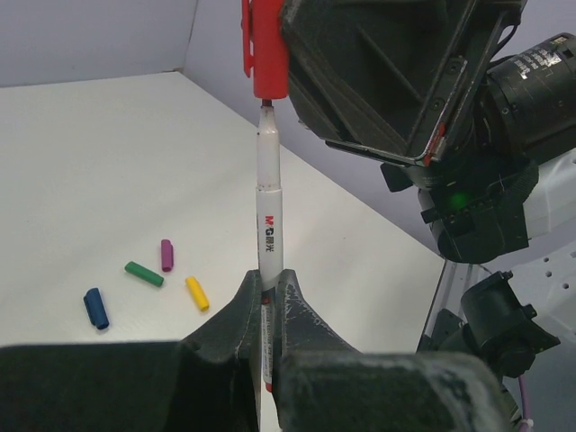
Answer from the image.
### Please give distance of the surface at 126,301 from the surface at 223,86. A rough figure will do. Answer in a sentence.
They're about 599 mm apart.

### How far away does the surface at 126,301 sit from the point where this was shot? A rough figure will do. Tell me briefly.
Maybe 356 mm.

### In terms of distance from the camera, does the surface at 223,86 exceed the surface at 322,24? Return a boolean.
True

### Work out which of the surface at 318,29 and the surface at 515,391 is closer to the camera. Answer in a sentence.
The surface at 318,29 is closest.

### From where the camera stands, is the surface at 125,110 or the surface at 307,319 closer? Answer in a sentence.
That would be the surface at 307,319.

